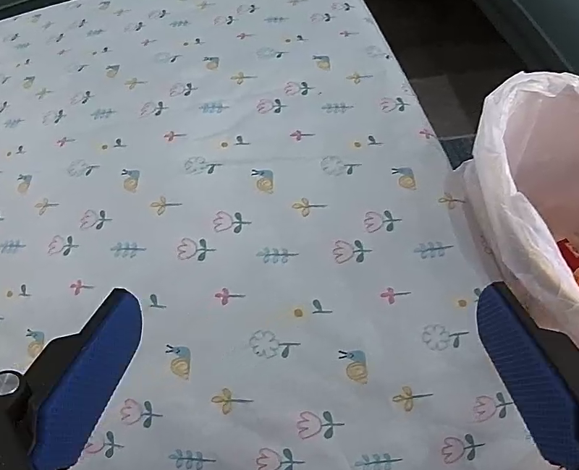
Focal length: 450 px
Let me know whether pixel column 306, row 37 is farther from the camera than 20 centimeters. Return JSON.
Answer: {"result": true}
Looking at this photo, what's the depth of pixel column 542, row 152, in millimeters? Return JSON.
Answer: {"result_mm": 376}
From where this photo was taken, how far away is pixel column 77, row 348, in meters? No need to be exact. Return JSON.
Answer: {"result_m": 0.09}
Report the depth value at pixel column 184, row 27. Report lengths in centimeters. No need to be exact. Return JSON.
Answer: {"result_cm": 40}
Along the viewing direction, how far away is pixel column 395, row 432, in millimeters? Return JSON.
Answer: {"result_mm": 220}
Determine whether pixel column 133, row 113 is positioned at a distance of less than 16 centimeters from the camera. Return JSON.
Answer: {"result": false}
